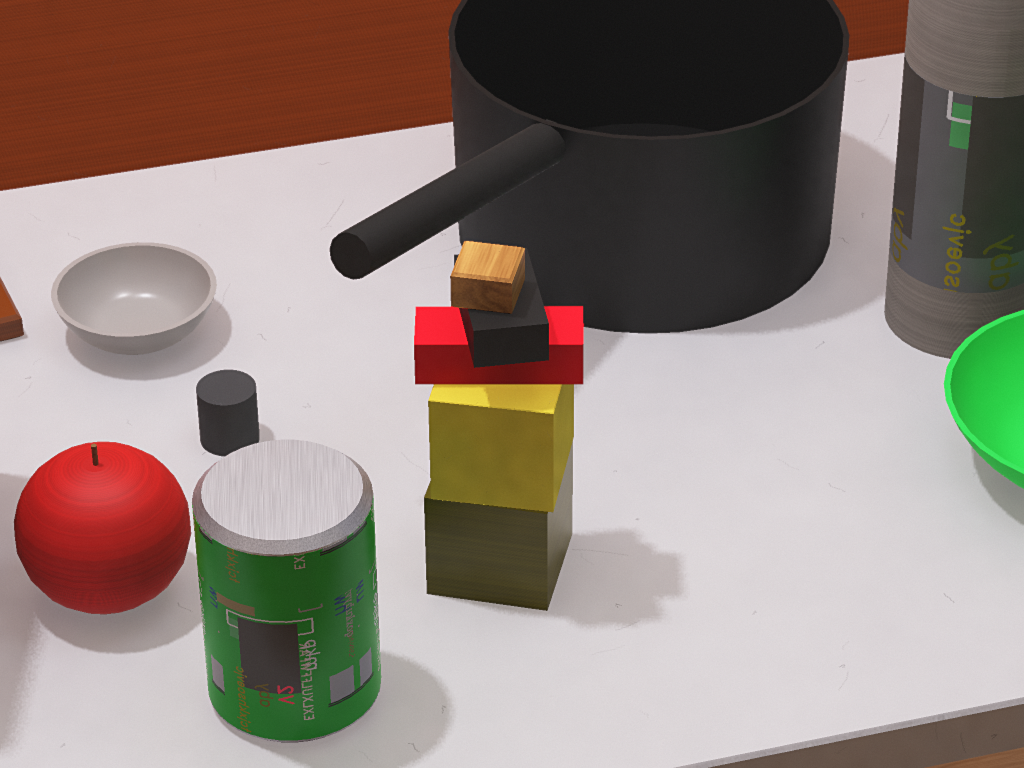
the cube seen at (500,443) distance to camera	1.32 meters
the cylinder seen at (227,411) depth value	1.44 meters
the can seen at (288,589) depth from viewpoint	1.25 meters
